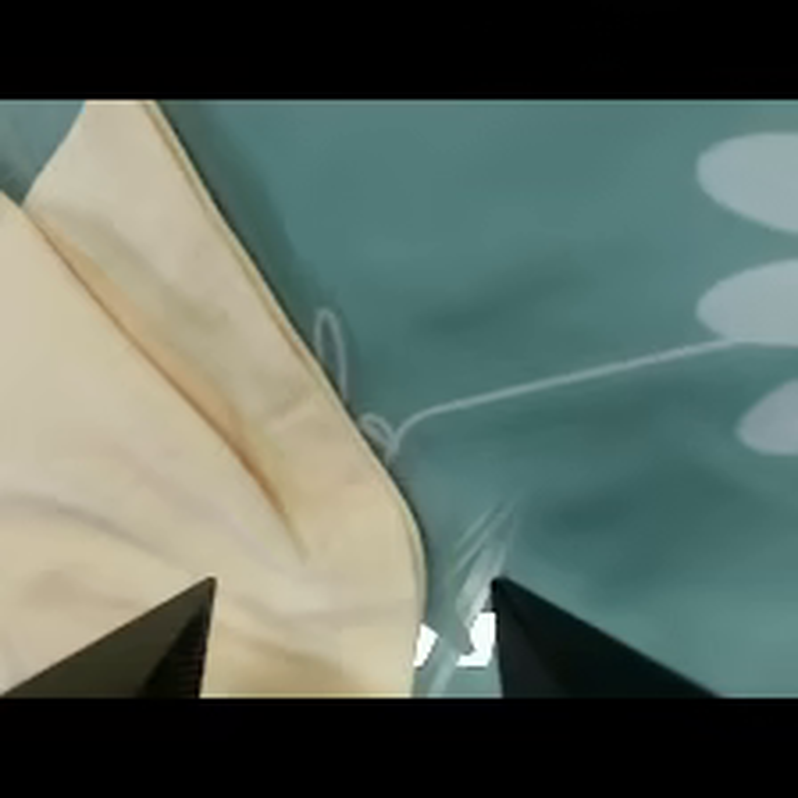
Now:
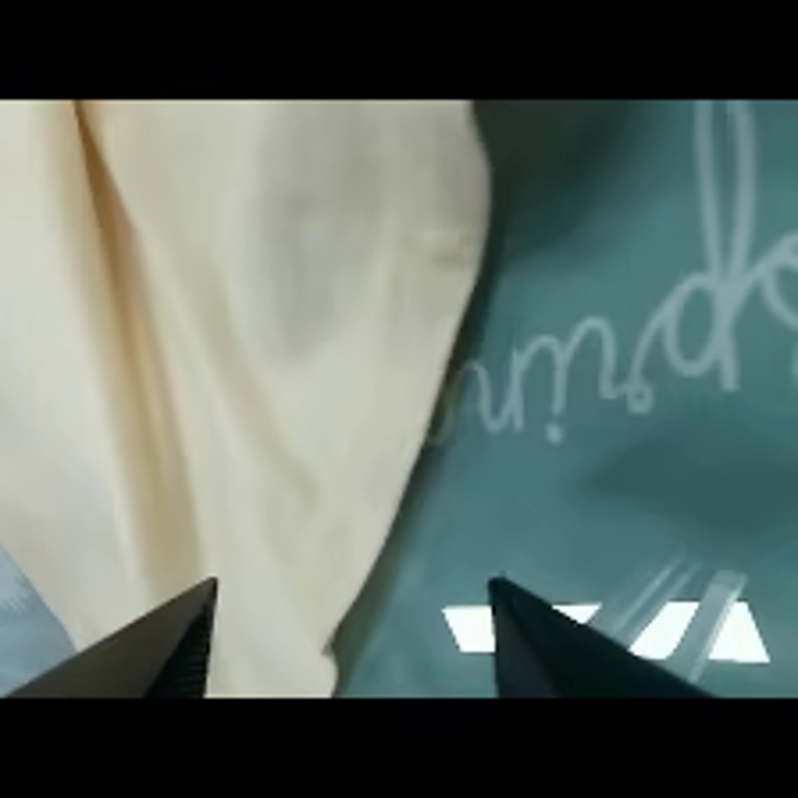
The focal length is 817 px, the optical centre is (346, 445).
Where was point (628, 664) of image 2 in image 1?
on the gripper
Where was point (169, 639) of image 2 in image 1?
on the gripper
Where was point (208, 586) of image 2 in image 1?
on the gripper
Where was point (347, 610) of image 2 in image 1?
hidden
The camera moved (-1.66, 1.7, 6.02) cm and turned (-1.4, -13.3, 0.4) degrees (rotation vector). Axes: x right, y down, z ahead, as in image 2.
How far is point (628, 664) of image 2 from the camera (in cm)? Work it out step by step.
Same point in image 1: it moves with the camera, so can't triangulate
Depth by eye ~ 14.4 cm
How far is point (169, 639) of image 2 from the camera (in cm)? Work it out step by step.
Same point in image 1: it moves with the camera, so can't triangulate
Depth by eye ~ 15.6 cm
